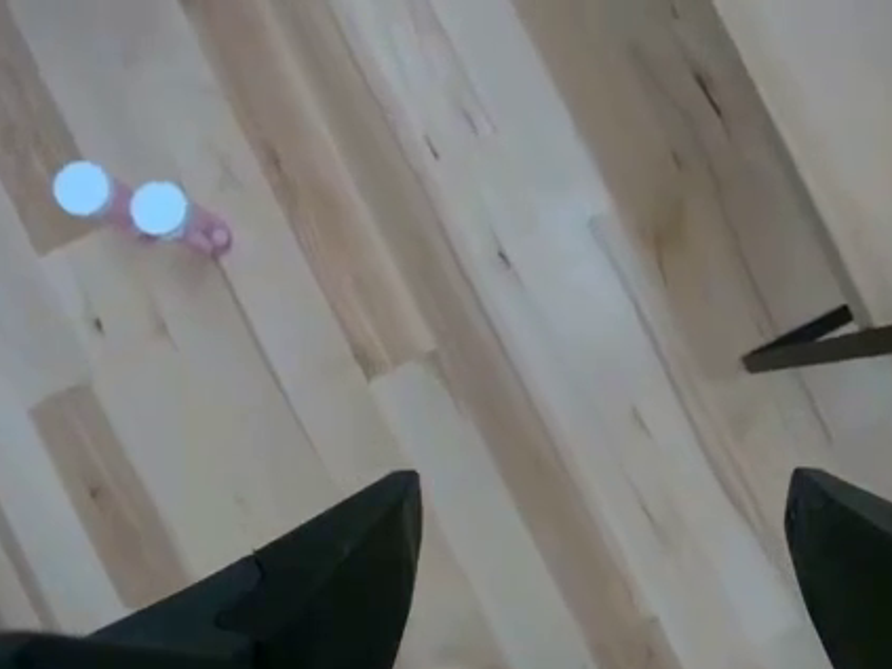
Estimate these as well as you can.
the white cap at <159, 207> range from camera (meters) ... 0.33
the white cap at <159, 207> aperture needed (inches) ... 1
